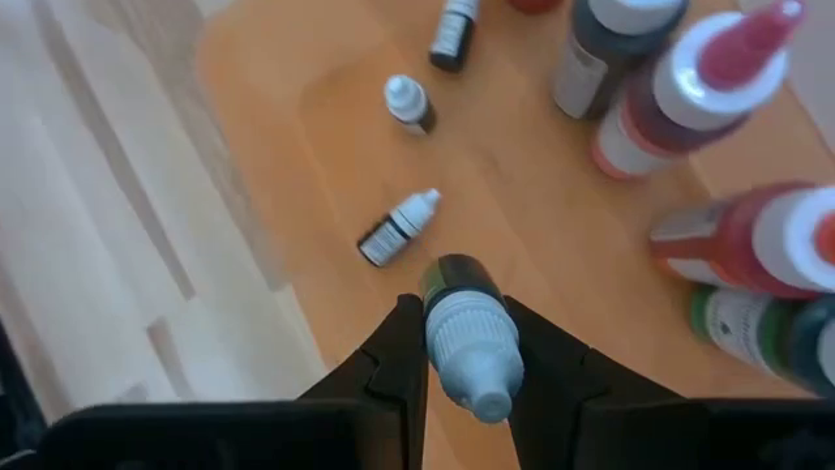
The tiny bottle at (384, 240): how long? Round it.
Estimated 0.05m.
Which has the larger depth value, the small white-capped bottle at (410, 109) or the small dark bottle at (621, 28)?
The small white-capped bottle, I'd say.
What's the distance to the tiny bottle at (384, 240) from the camera position? Round it.
About 0.21m from the camera.
